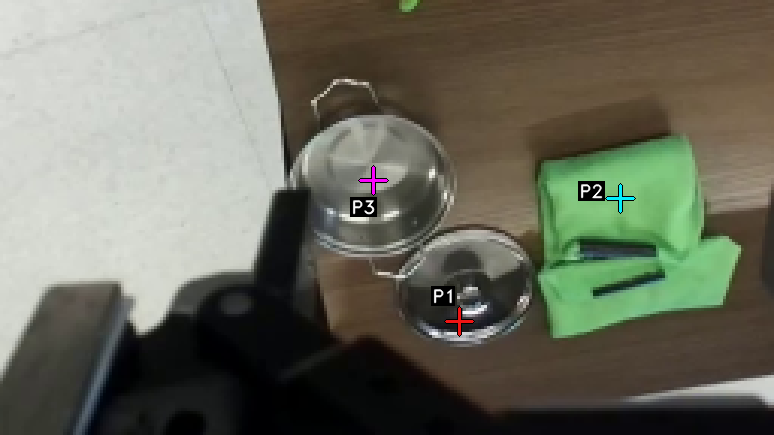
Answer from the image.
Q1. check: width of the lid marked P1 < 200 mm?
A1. Yes

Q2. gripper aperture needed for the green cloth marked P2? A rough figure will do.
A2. About 109 mm

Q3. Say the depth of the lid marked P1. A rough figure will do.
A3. About 598 mm

